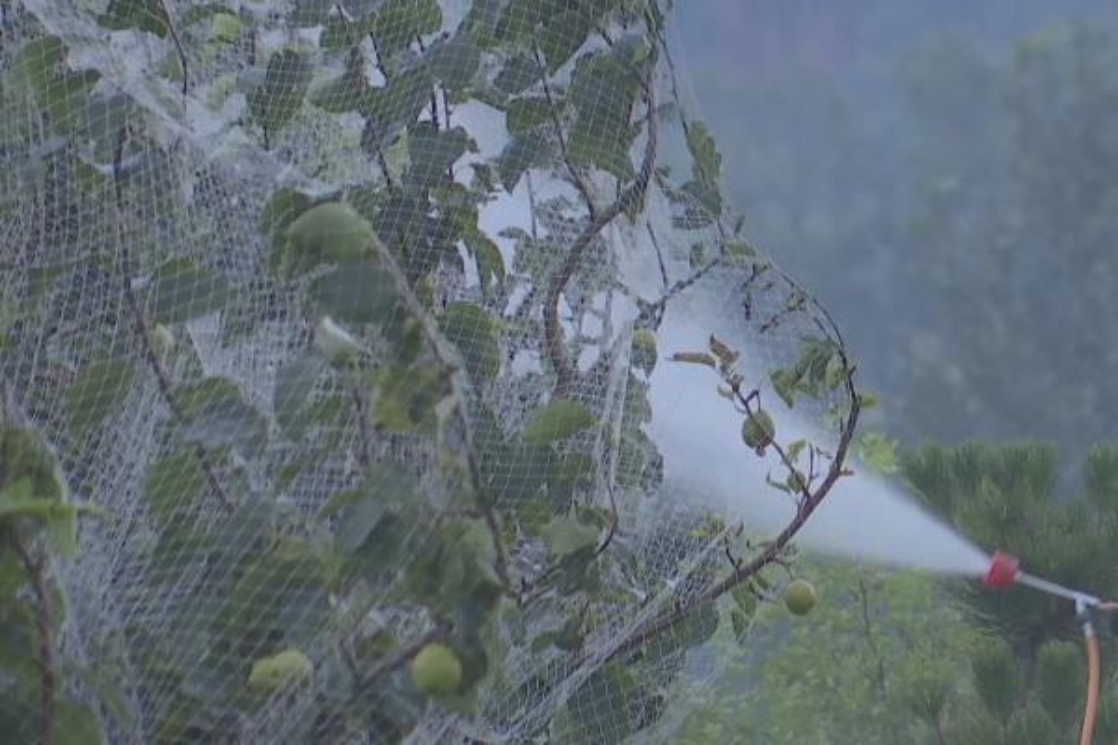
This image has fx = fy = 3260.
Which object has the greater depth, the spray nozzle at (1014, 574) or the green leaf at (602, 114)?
spray nozzle
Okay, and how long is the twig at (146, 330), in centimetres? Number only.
42
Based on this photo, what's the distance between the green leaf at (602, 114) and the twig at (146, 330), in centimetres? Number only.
69
